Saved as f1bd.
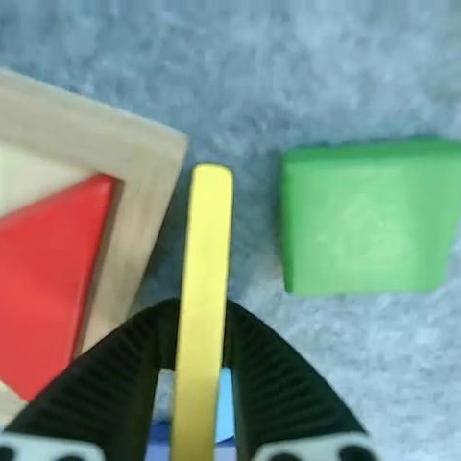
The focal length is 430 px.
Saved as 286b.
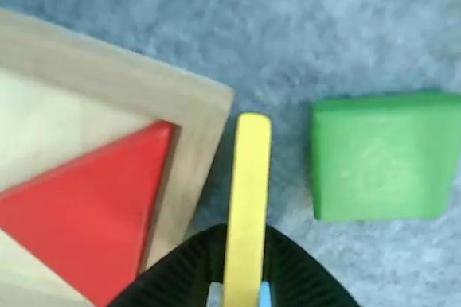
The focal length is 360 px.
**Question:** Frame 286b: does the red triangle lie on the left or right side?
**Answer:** Left

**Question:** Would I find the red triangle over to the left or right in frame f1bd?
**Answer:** Left

